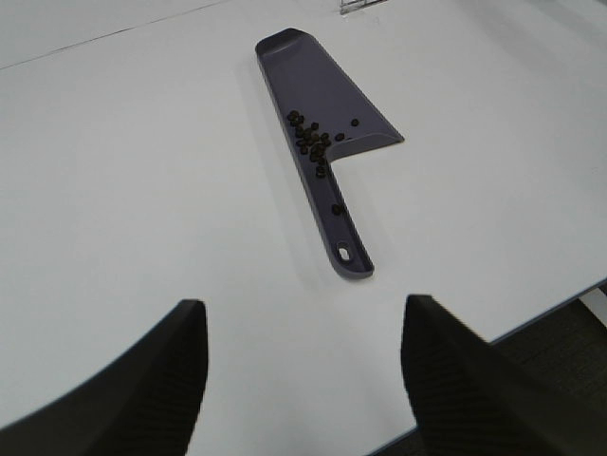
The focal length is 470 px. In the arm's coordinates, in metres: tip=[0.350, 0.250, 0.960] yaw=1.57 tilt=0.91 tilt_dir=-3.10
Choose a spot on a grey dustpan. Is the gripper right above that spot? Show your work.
Grey dustpan: at (318, 80)
Spot straight below the gripper: (308, 431)
Offset right in the picture ~ 0.013 m
Offset up in the picture ~ 0.360 m
Picture right, in the arm's axes = (cos(yaw), sin(yaw)) = (cos(1.57), sin(1.57)) = (0.001, 1.000)
Picture up, in the arm's axes = (-sin(yaw), cos(yaw)) = (-1.000, 0.001)
Move = offset right * picture right + offset up * picture up = 0.013 * (0.001, 1.000) + 0.360 * (-1.000, 0.001) = (-0.360, 0.013) m
New position = tip + move = (0.350, 0.250) + (-0.360, 0.013) = (-0.010, 0.263) m
Distance to move = sqrt((-0.360)**2 + 0.013**2) = 0.360 m
Lined up (within 0.02 m)? 0.360 >= 0.02, so no
